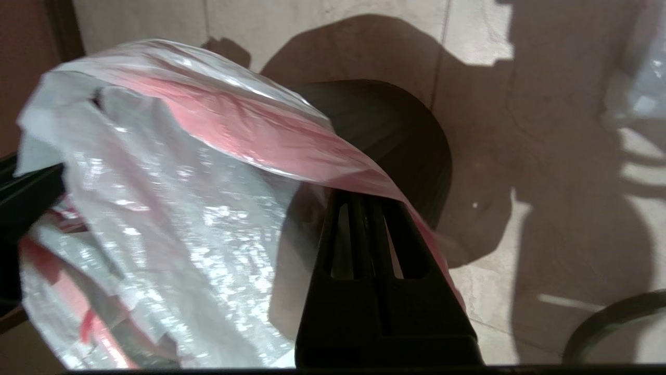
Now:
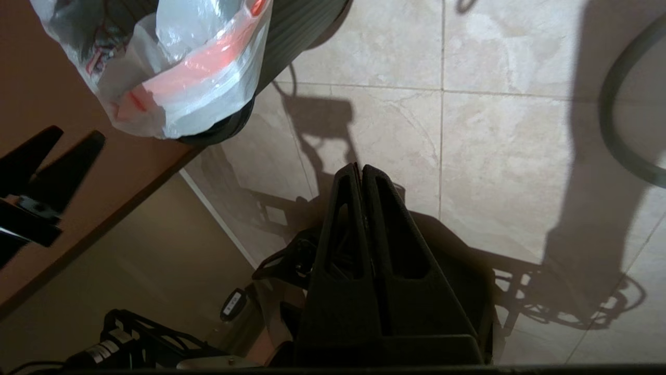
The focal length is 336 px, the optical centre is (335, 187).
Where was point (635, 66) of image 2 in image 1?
[600, 336]
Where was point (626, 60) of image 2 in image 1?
[592, 327]
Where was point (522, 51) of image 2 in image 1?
[487, 283]
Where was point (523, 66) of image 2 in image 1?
[486, 297]
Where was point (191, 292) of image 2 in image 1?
out of view
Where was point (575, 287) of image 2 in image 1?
out of view
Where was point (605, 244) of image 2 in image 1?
out of view
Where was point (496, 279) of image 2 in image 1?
out of view
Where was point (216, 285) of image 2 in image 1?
out of view
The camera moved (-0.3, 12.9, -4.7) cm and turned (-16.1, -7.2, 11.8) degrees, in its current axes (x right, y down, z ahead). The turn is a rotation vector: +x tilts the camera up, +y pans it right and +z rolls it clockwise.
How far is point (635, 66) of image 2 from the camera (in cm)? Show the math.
Same point in image 1: (600, 336)
Lens distortion: small
Corrected for the turn = (600, 336) rotated by (16.1, 7.2, -11.8) degrees = (674, 182)
Disparity in y = 182 - 66 = 116 px
Pixels from centre = 182 - 187 = -5 px
Depth = (focal length * move down - pixels from centre * move ahead) / disparity = (336 * 12.9 - (-5) * (-4.7)) / 116 = (4334.4 - 23.5) / 116 = 4310.9 / 116 = 37.2 cm
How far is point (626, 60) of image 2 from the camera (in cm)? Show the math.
Same point in image 1: (592, 327)
Lens distortion: small
Corrected for the turn = (592, 327) rotated by (16.1, 7.2, -11.8) degrees = (665, 174)
Disparity in y = 174 - 60 = 114 px
Pixels from centre = 174 - 187 = -13 px
Depth = (focal length * move down - pixels from centre * move ahead) / disparity = (336 * 12.9 - (-13) * (-4.7)) / 114 = (4334.4 - 61.1) / 114 = 4273.3 / 114 = 37.5 cm
